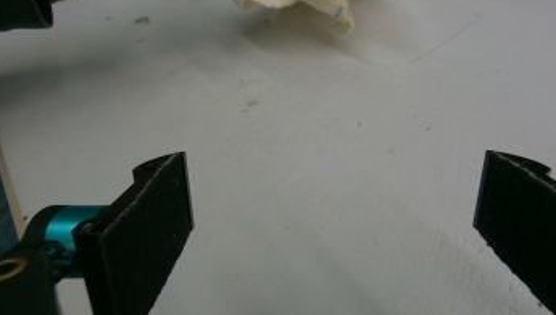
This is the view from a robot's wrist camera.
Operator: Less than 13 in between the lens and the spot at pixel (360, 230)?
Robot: yes
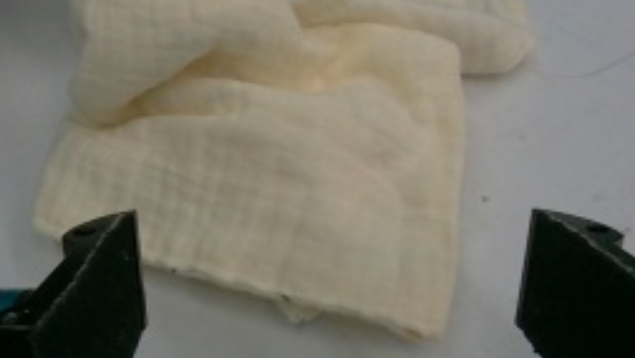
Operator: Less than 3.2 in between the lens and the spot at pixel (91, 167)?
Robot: no
